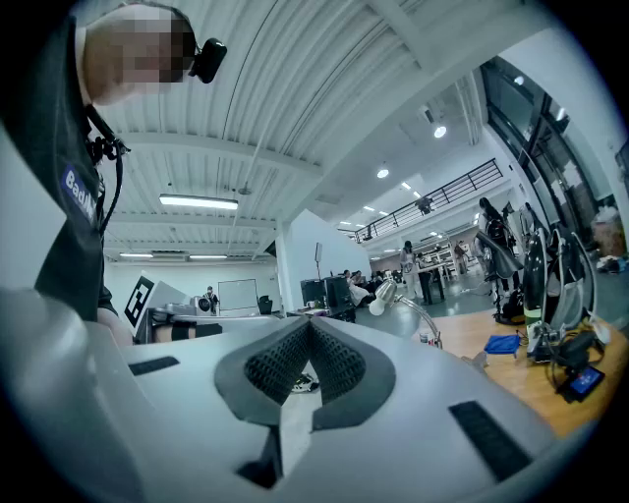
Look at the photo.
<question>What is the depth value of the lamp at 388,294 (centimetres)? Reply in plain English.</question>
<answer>The lamp at 388,294 sits 39.5 centimetres from the camera.</answer>
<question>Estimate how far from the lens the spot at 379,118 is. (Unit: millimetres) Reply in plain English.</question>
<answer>Seen from the camera, the spot at 379,118 lies at a depth of 1162 millimetres.</answer>
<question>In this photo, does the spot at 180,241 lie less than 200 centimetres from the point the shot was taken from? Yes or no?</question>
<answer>no</answer>
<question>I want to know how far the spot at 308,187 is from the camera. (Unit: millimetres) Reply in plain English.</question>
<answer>From the viewpoint of this photo, the spot at 308,187 is 2316 millimetres away.</answer>
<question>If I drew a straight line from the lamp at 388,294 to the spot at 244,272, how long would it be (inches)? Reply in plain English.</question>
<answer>The 3D distance between the lamp at 388,294 and the spot at 244,272 comes to 194.5 inches.</answer>
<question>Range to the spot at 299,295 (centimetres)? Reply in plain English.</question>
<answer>The spot at 299,295 lies at roughly 307.8 centimetres from the camera.</answer>
